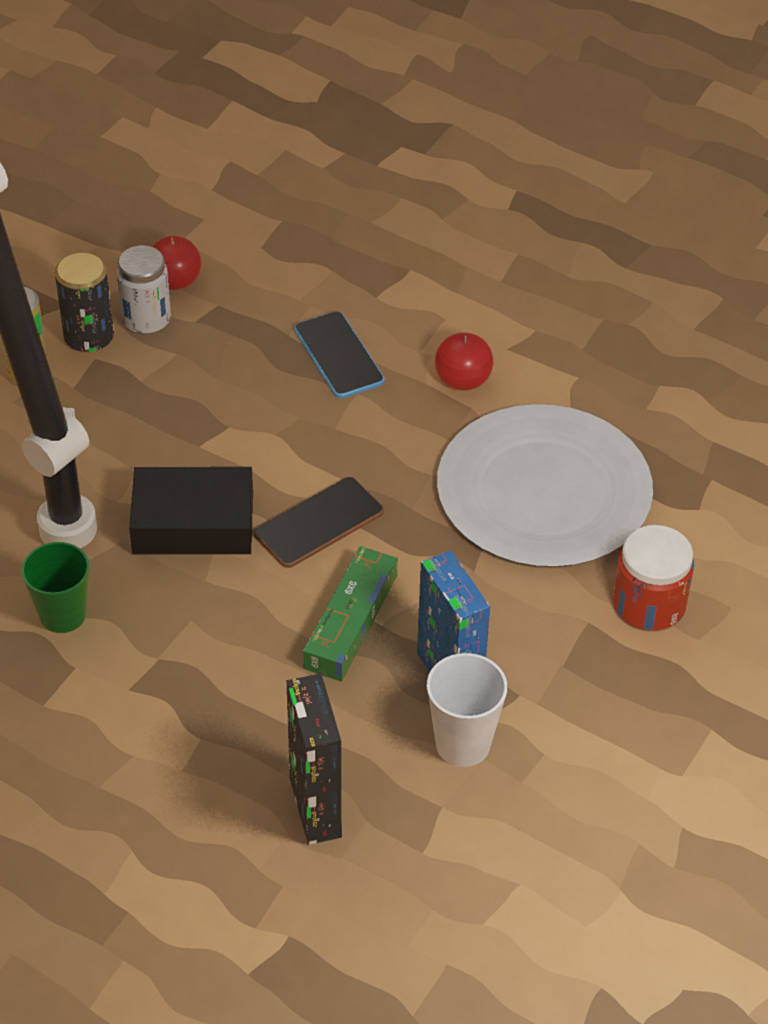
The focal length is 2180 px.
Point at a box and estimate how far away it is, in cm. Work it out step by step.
Location: (191, 511)
Endpoints: (131, 511), (252, 511)
Apparent span = 252 - 131 = 121 px
Real span ≈ 14.4 cm
Depth = focal length * real span / apparent span = 2180 * 14.4 / 121 = 259.4 cm
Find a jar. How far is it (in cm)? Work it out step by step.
Location: (143, 289)
Endpoints: (139, 246), (147, 332)
Apparent span = sqrt((147 - 139)^2 + (332 - 246)^2) = 86 px
Real span ≈ 11.5 cm
Depth = focal length * real span / apparent span = 2180 * 11.5 / 86 = 291.5 cm
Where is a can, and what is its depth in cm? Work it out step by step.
Location: (84, 302)
Endpoints: (78, 253), (90, 351)
Apparent span = sqrt((90 - 78)^2 + (351 - 253)^2) = 99 px
Real span ≈ 13.1 cm
Depth = focal length * real span / apparent span = 2180 * 13.1 / 99 = 288.5 cm
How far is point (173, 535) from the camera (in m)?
2.60
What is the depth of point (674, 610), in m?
2.54
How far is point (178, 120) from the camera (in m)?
3.16
